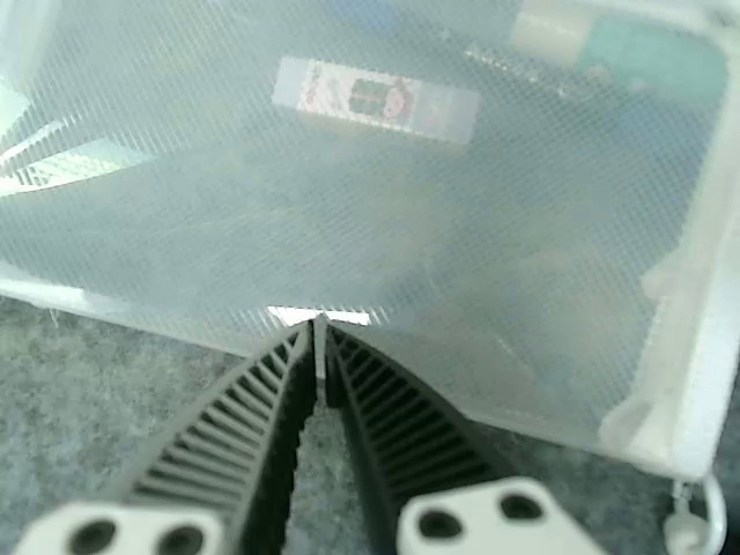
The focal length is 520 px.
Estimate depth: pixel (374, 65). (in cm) 16.7 centimetres
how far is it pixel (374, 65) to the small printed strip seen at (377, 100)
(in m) 0.012 metres
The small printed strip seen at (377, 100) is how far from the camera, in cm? 16.6 centimetres
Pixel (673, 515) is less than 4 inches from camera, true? No
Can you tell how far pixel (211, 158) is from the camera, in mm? 175 millimetres
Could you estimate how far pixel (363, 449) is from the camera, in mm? 81 millimetres
